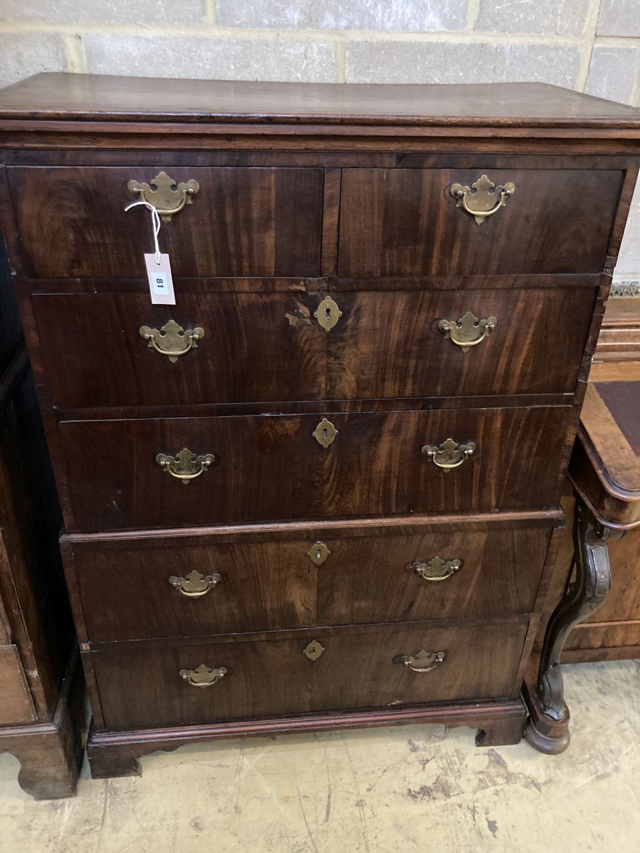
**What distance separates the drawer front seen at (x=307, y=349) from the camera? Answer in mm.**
Approximately 1593 mm.

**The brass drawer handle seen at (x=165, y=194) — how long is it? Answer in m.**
It's 0.100 m long.

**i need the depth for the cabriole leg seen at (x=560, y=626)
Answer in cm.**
Its depth is about 199.3 cm.

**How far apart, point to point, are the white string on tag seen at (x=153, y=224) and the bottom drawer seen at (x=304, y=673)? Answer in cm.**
I'd say 95.0 cm.

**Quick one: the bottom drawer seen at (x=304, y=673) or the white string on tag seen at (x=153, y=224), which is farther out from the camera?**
The bottom drawer is farther.

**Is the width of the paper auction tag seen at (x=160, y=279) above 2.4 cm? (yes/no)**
yes

